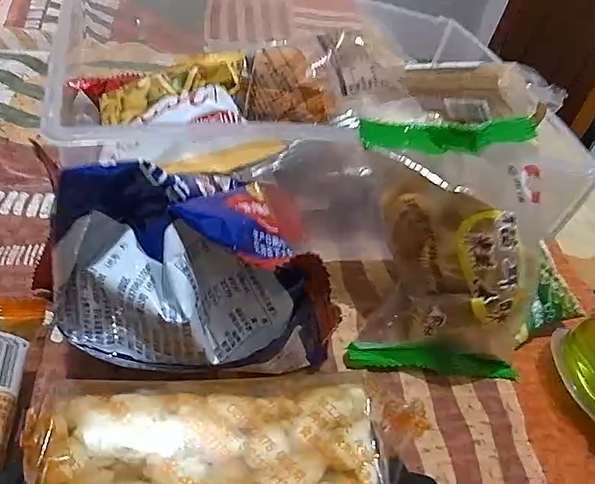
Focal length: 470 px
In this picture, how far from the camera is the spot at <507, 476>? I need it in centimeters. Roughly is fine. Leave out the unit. 15
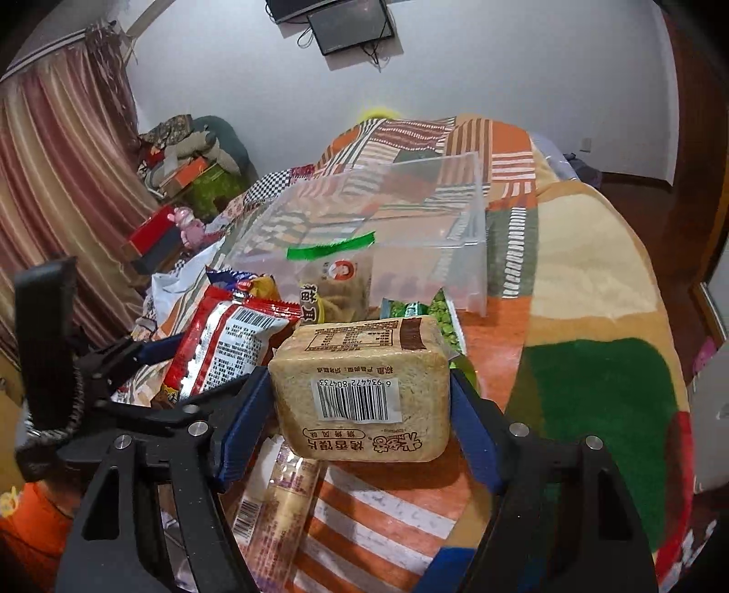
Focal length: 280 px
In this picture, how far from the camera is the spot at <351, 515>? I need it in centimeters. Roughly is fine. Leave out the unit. 13
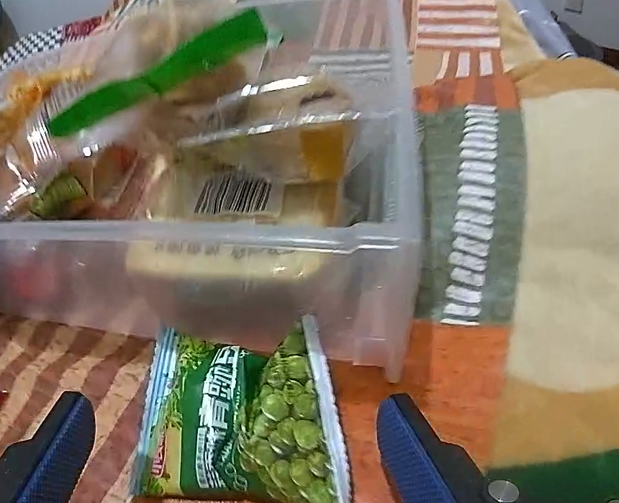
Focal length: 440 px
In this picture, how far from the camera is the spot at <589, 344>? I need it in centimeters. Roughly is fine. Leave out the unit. 14
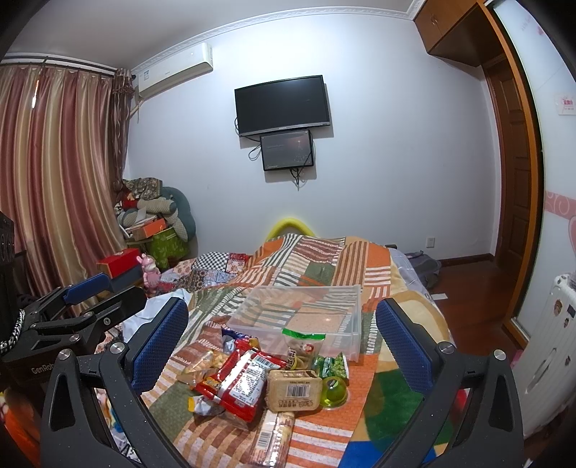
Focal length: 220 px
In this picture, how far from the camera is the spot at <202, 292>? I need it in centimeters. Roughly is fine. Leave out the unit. 71
